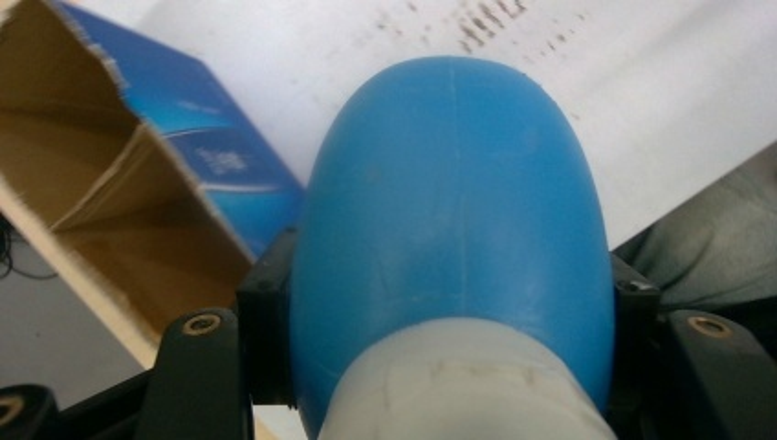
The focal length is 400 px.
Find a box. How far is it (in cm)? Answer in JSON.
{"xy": [153, 191], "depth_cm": 30.5}
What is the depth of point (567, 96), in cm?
35.1
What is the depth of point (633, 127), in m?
0.349
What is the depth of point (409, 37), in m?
0.355
